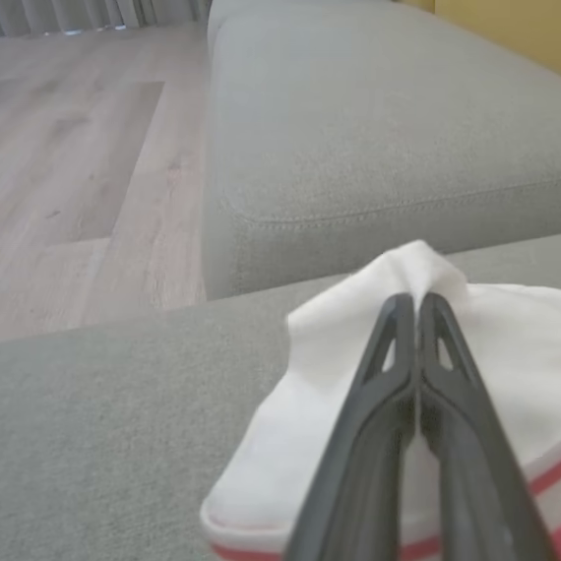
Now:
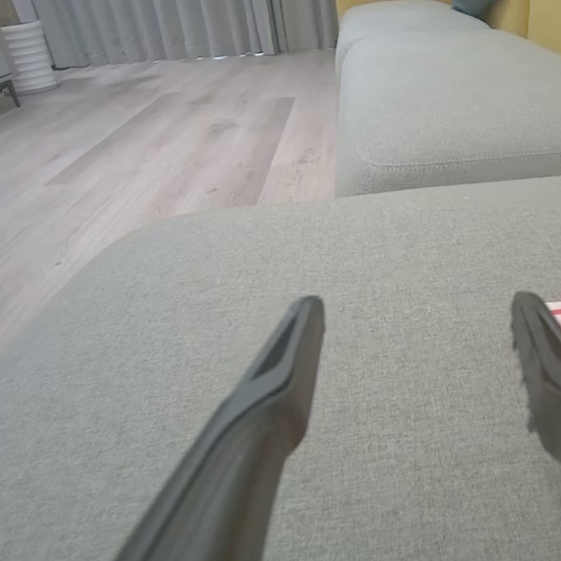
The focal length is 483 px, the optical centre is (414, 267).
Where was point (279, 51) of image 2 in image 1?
[144, 23]
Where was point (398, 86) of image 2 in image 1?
[283, 86]
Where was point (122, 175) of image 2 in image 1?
out of view
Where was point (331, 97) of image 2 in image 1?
[209, 81]
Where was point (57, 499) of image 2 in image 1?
out of view
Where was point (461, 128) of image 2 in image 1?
[376, 156]
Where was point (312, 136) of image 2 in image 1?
[187, 132]
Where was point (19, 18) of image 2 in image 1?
out of view
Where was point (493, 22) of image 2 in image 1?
out of view
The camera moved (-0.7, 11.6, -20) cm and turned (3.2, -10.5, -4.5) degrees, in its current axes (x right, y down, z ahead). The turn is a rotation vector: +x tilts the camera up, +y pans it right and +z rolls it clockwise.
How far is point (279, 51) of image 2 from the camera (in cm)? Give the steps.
Match in image 1: (144, 23)
Lens distortion: too large to triangulate
Estimated depth ≈ 342.9 cm
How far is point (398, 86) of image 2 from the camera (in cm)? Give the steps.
Match in image 1: (283, 86)
Lens distortion: small
Without the rotation = (283, 86) rotated by (-3.2, 10.5, 4.5) degrees = (389, 115)
Parallax in y = 115 − 86 = 29 px
Pixels from centre = 115 − 267 = -152 px
Depth = (focal length × move down − pixels from centre × move ahead) / parallax = (483 × 11.6 − (-152) × (-20)) / 29 = (5602.8 − 3040) / 29 = 2562.8 / 29 = 88.4 cm
